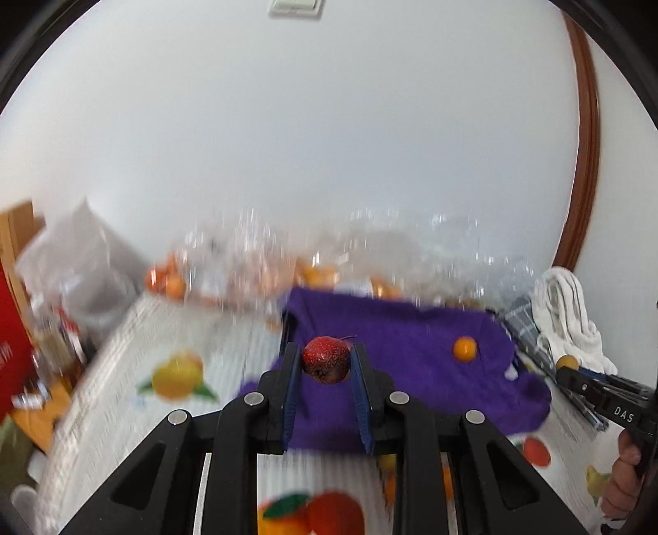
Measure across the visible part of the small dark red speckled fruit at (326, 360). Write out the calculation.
Actual size ≈ 2.3 cm
Edge pixels: (326, 384), (327, 336)
Apparent size = √((327 - 326)² + (384 - 336)²) = 48 px
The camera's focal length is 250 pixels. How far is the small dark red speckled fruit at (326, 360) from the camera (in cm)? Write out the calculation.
Depth = focal length × actual size / apparent size = 250 × 2.3 / 48 = 12.0 cm
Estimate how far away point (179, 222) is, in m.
0.39
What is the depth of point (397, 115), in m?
0.34
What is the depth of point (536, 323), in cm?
35.6
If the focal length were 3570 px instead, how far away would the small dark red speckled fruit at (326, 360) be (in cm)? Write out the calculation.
Depth = focal length × actual size / apparent size = 3570 × 2.3 / 48 = 171.1 cm
